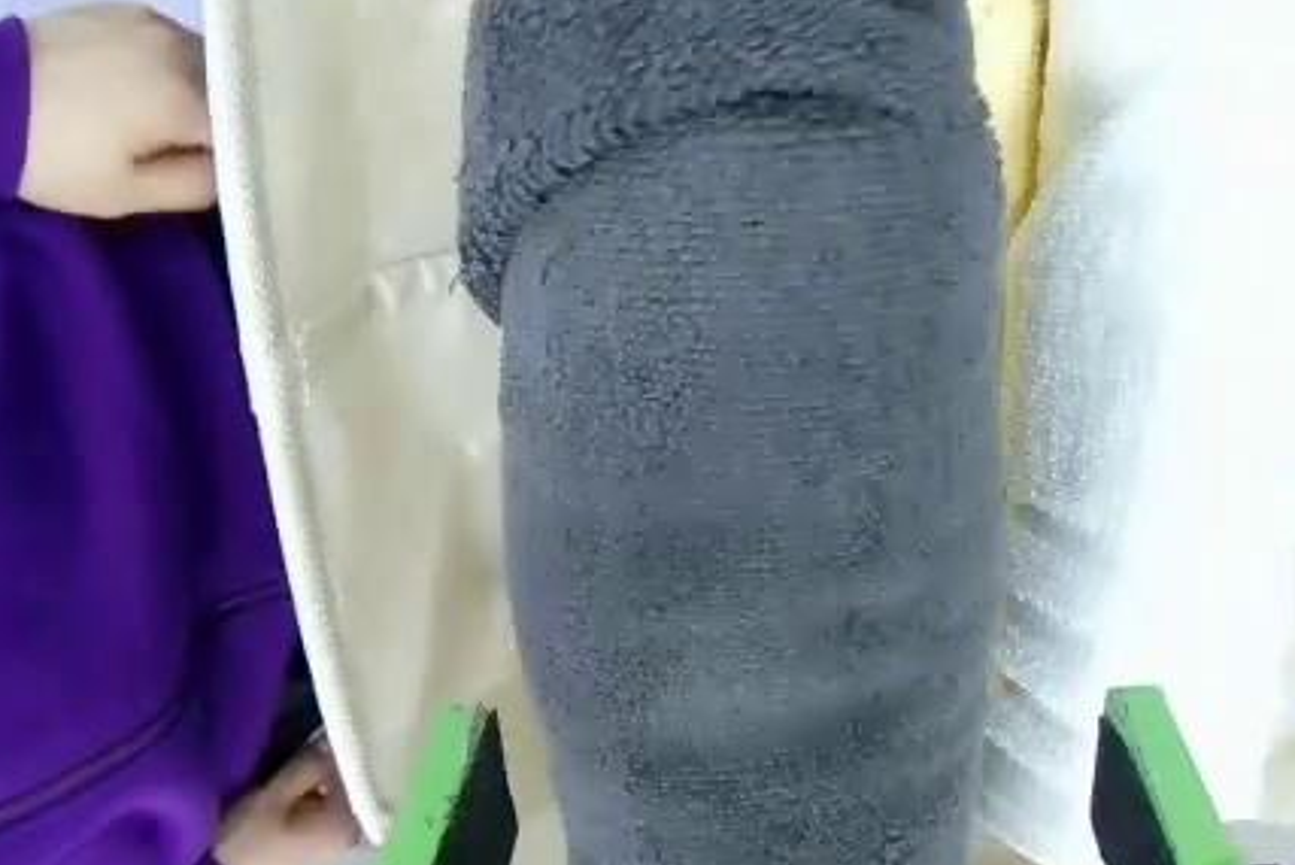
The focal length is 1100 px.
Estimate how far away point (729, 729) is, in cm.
14.5
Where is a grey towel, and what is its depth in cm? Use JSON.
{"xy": [744, 468], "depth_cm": 13.5}
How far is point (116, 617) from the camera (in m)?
0.365
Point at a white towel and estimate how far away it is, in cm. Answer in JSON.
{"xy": [1202, 377], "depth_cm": 16.7}
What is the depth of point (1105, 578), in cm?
18.3
